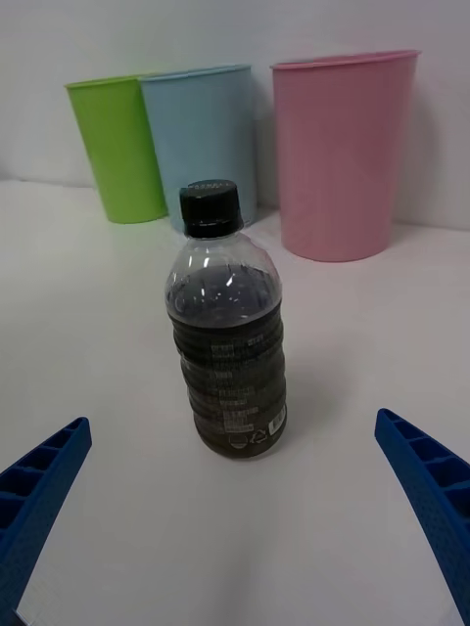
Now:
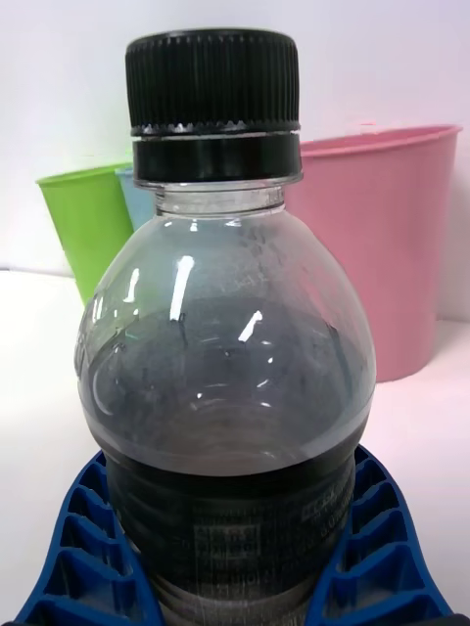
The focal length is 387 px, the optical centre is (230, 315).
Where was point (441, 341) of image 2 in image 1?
[397, 238]
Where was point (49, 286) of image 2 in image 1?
[65, 193]
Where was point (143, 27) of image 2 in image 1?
out of view
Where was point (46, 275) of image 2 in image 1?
[61, 185]
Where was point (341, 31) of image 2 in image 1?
out of view
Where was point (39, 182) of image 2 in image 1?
[67, 86]
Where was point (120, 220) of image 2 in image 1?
[139, 126]
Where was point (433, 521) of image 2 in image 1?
[362, 333]
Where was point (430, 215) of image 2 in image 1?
[389, 123]
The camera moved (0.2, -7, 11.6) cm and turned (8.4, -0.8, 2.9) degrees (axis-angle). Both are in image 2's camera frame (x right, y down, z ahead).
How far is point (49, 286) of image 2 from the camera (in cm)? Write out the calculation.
Same point in image 1: (65, 193)
Lens distortion: small
Corrected for the turn = (65, 193) rotated by (-8.4, 0.8, -2.9) degrees = (72, 261)
Parallax in y = 261 - 286 = -25 px
Pixels from centre = 261 - 315 = -54 px
Depth = (focal length × move down - pixels from centre × move ahead) / parallax = (387 × (-7) - (-54) × 11.6) / (-25) = (-2709 - (-626.4)) / (-25) = -2082.6 / (-25) = 83.3 cm
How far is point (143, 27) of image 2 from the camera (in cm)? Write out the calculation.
Same point in image 1: out of view, so can't triangulate
Depth ≈ 50.5 cm
